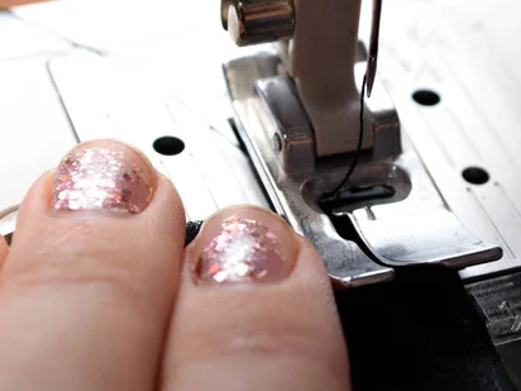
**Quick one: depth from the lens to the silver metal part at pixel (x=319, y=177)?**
Along the camera's viewing axis, the silver metal part at pixel (x=319, y=177) is 16.8 cm out.

